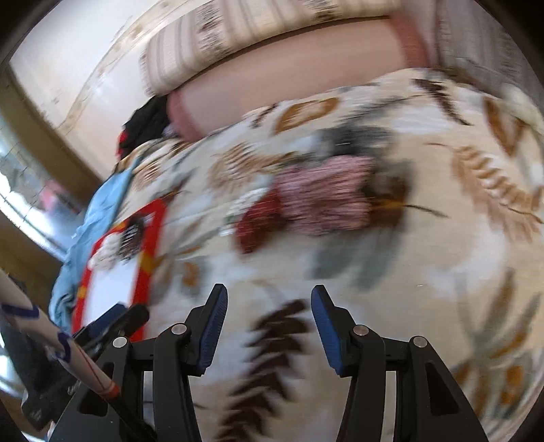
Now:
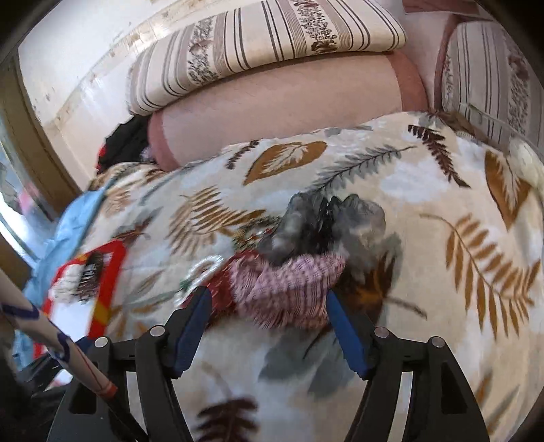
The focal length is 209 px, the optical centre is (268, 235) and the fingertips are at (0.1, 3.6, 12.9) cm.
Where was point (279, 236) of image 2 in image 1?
[314, 161]
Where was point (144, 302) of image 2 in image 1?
[189, 244]
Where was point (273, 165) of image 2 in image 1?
[296, 119]
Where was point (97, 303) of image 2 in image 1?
[142, 256]
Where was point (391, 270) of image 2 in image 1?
[406, 183]
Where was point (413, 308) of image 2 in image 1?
[429, 210]
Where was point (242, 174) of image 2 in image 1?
[269, 129]
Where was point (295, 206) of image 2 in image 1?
[322, 137]
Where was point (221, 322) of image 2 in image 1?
[269, 240]
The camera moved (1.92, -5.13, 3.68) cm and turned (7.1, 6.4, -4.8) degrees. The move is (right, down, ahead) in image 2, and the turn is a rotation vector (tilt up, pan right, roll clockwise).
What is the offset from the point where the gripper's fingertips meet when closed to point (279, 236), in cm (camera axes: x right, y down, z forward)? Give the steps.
Match in image 1: (314, 161)
Lens distortion: too large to triangulate
Estimated depth ≈ 18.8 cm
Right of the camera = (x − centre x) × depth ÷ focal length = (279 − 268) × 18.8 ÷ 209 = 1.0 cm
Down from the camera = (y − centre y) × depth ÷ focal length = (236 − 235) × 18.8 ÷ 209 = 0.1 cm
From the fingertips = (right, down, depth) − fingertips = (1.0, 0.1, 18.8) − (0.1, 3.6, 12.9) = (0.9, -3.5, 5.9) cm
Would the fingertips close on that exact spot? no
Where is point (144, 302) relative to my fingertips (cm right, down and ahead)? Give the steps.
Match in image 1: (189, 244)
Lens distortion: too large to triangulate
Estimated depth ≈ 22.6 cm
Right of the camera ≈ -16.0 cm
Down from the camera ≈ 8.6 cm
From the fingertips = (right, down, depth) − fingertips = (-16.0, 8.6, 22.6) − (0.1, 3.6, 12.9) = (-16.1, 5.0, 9.7) cm
Would the fingertips close on that exact spot? no
